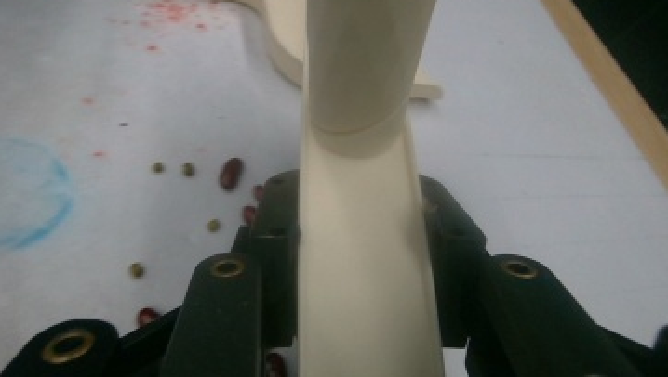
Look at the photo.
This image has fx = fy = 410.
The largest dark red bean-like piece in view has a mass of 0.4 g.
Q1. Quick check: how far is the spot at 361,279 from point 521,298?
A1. 3.0 cm

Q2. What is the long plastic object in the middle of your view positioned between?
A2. Your gripper's two fingers

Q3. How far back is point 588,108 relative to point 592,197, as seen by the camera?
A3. 5.6 cm

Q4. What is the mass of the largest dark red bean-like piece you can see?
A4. 0.4 g

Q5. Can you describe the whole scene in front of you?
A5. A long, cream plastic object sits between two black gripper fingers above a pale surface. Small dark red and greenish bean-like pieces are scattered on the left, along with red specks and a blue smudge. A wood-coloured edge runs along the upper right.

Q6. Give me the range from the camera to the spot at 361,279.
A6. 8.3 cm

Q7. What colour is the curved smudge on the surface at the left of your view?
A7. Blue

